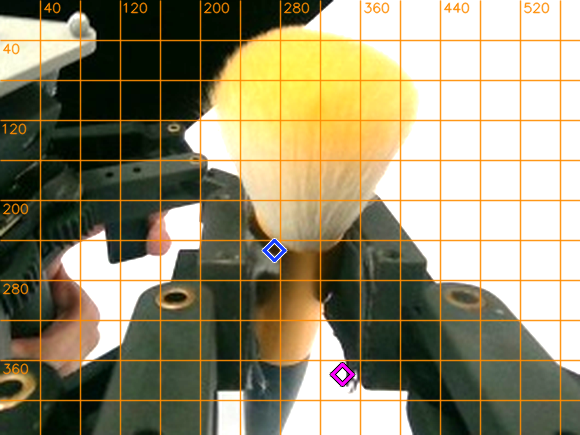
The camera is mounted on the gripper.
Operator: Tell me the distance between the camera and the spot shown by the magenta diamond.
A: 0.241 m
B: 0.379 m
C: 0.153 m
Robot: A
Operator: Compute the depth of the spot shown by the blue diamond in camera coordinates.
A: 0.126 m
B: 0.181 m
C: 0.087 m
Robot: C
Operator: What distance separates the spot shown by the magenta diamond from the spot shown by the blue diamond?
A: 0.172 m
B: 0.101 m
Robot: A
